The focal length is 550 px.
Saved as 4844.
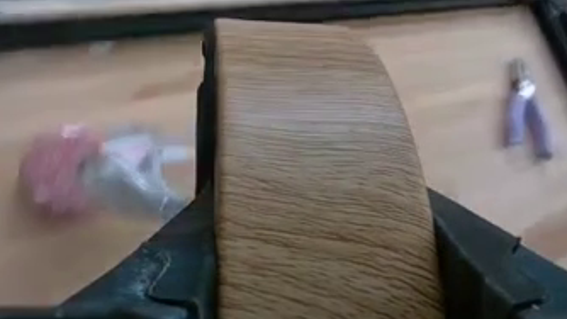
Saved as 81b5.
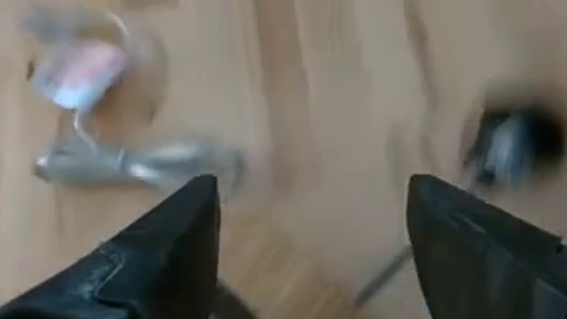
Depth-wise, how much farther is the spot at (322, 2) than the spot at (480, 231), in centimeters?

Something like 34.6 centimeters.

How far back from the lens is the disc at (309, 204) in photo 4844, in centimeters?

The camera is 9.1 centimeters from the disc at (309, 204) in photo 4844.

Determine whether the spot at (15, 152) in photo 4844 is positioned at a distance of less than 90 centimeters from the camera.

Yes

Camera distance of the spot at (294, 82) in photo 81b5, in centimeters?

Looks like 40.4 centimeters.

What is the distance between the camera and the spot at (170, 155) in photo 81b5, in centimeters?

It's roughly 38.7 centimeters from the lens.

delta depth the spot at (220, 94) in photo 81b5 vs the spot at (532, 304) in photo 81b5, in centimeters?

Around 33.4 centimeters deeper.

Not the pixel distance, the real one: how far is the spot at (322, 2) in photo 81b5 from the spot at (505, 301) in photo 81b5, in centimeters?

Roughly 38.2 centimeters in a straight line.

